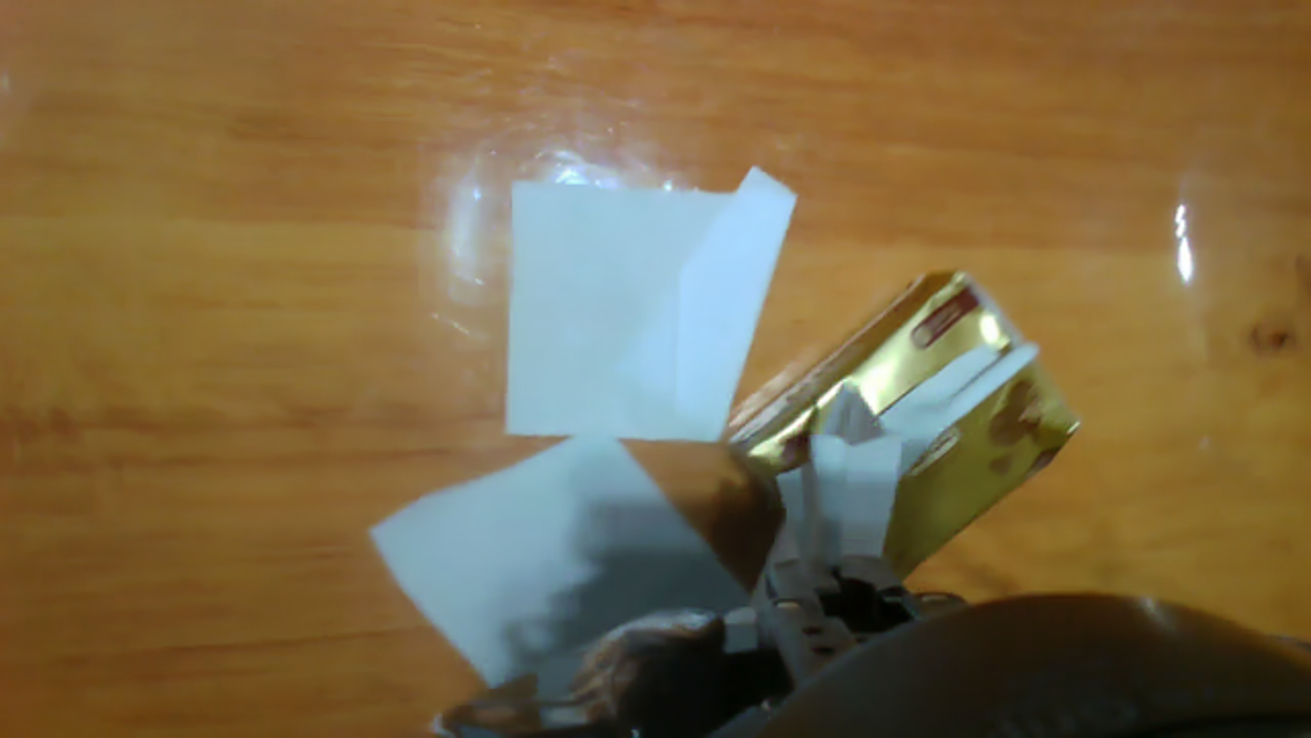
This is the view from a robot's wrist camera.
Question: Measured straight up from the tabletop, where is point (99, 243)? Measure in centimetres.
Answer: 0.0 cm.

